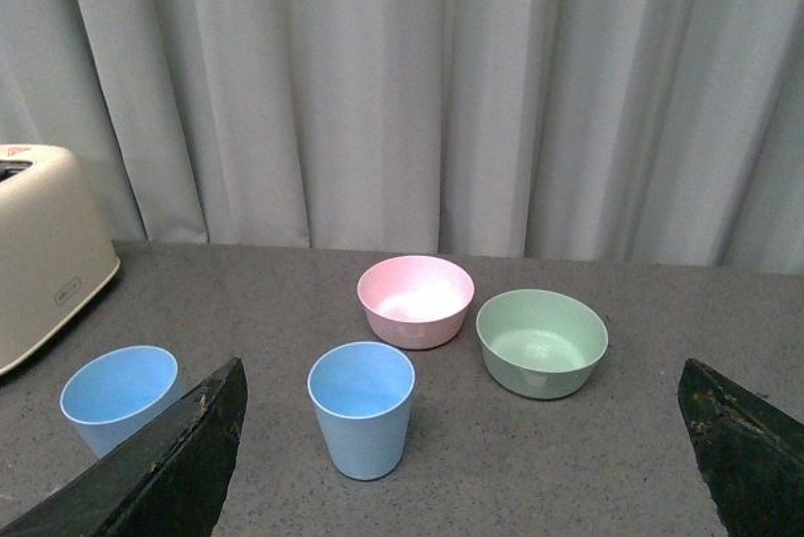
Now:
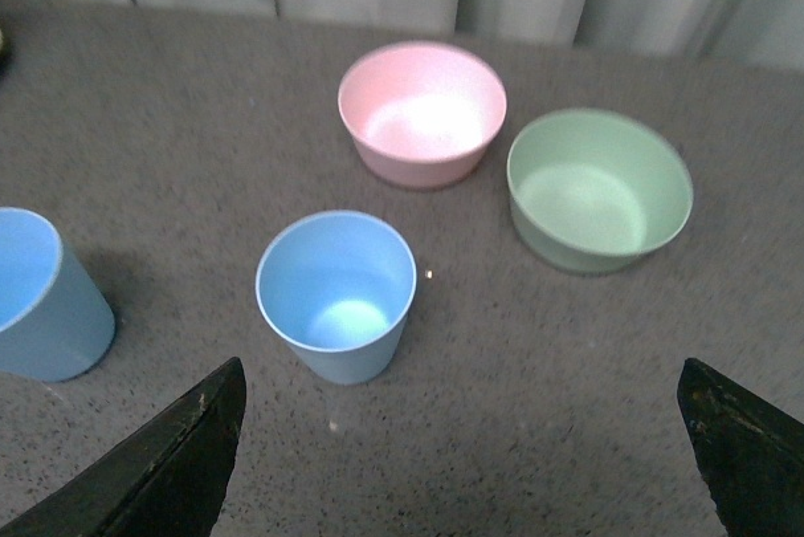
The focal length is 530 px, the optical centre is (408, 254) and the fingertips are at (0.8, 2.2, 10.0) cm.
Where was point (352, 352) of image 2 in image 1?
[372, 420]
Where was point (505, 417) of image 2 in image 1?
[489, 500]
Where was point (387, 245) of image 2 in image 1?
[395, 365]
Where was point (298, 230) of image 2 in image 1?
[335, 353]
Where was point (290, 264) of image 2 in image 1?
[327, 380]
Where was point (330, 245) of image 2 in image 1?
[355, 369]
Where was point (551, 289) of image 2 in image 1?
[519, 412]
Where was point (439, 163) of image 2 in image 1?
[429, 322]
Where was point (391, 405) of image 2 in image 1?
[400, 495]
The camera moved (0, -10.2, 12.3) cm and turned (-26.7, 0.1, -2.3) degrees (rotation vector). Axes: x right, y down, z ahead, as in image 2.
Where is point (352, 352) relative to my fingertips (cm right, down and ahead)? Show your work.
Same point in image 1: (372, 420)
Lens distortion: small
With the camera's turn undone = (372, 420) rotated by (26.7, -0.1, 2.3) degrees = (371, 166)
Shift in y = 166 - 352 = -186 px
Pixels from centre = 166 - 254 = -88 px
Depth = (focal length * move down - pixels from centre * move ahead) / shift = (530 * (-10.2) - (-88) * 12.3) / (-186) = (-5406 - (-1082.4)) / (-186) = -4323.6 / (-186) = 23.2 cm
Right of the camera = (x - centre x) * depth / focal length = (352 - 408) * 23.2 / 530 = -2.5 cm
Down from the camera = (y - centre y) * depth / focal length = (352 - 254) * 23.2 / 530 = 4.3 cm
From the fingertips = (right, down, depth) - fingertips = (-2.5, 4.3, 23.2) - (0.8, 2.2, 10.0) = (-3.3, 2.1, 13.2) cm
Between the fingers? no
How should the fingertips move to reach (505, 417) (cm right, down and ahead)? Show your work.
Same point in image 1: (489, 500)
Lens distortion: small
With the camera's turn undone = (489, 500) rotated by (26.7, -0.1, 2.3) degrees = (476, 240)
Shift in y = 240 - 417 = -177 px
Pixels from centre = 240 - 254 = -14 px
Depth = (focal length * move down - pixels from centre * move ahead) / shift = (530 * (-10.2) - (-14) * 12.3) / (-177) = (-5406 - (-172.2)) / (-177) = -5233.8 / (-177) = 29.6 cm
Right of the camera = (x - centre x) * depth / focal length = (505 - 408) * 29.6 / 530 = 5.4 cm
Down from the camera = (y - centre y) * depth / focal length = (417 - 254) * 29.6 / 530 = 9.1 cm
From the fingertips = (right, down, depth) - fingertips = (5.4, 9.1, 29.6) - (0.8, 2.2, 10.0) = (4.6, 6.9, 19.6) cm
Between the fingers? no
